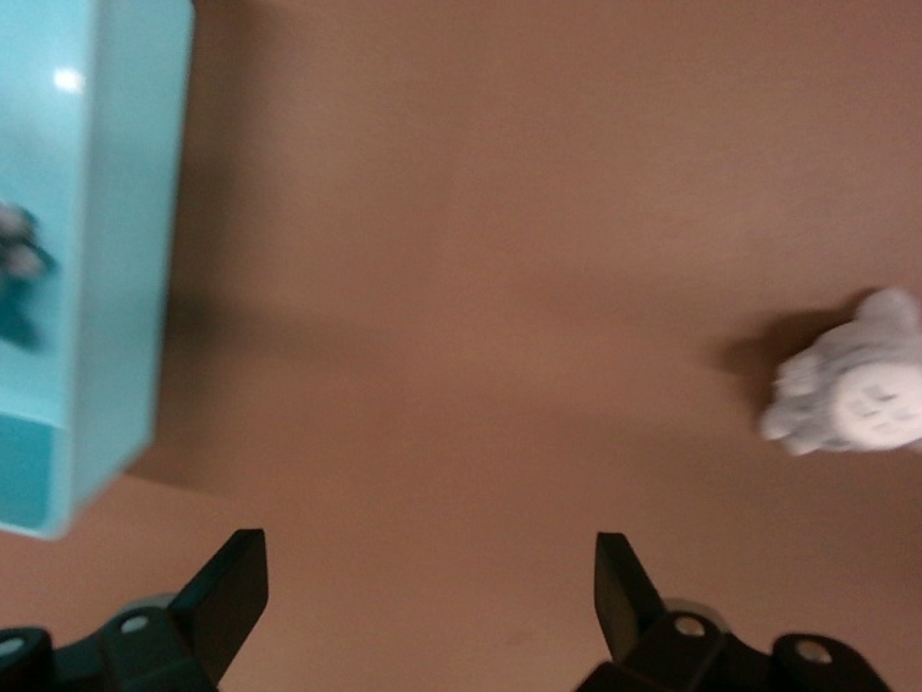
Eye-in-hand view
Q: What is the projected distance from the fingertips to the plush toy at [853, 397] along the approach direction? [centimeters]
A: around 15.4cm
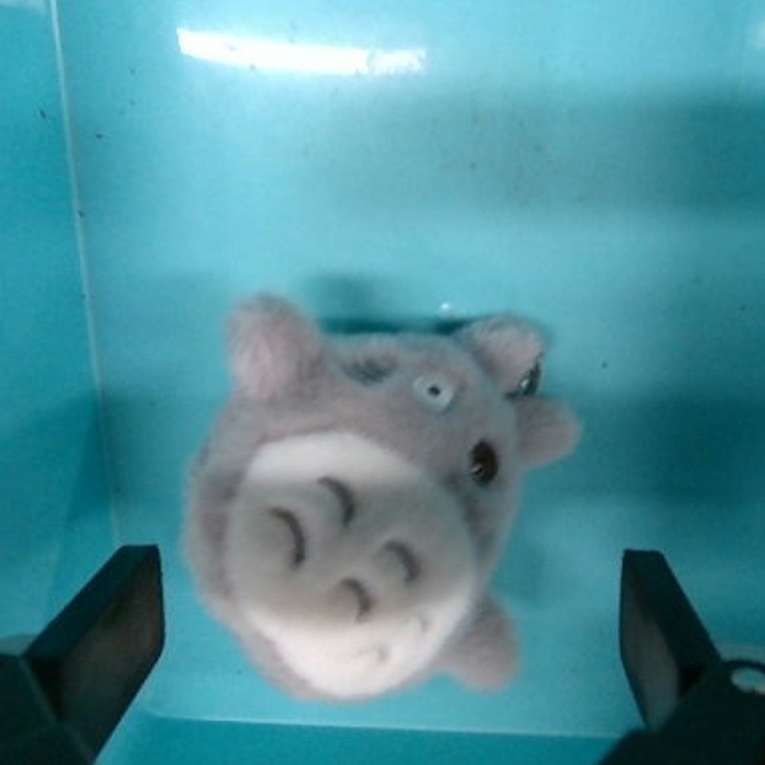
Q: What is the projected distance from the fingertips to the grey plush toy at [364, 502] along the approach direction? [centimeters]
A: around 0.5cm
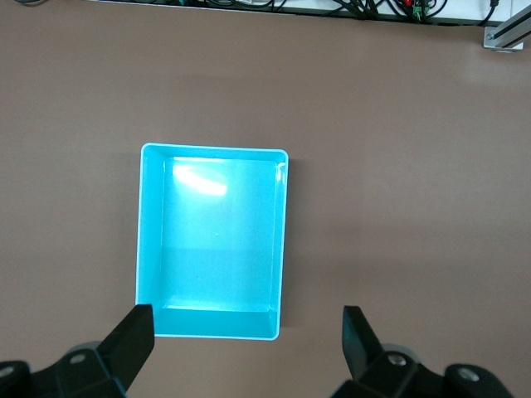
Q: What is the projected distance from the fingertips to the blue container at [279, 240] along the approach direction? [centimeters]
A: around 41.2cm
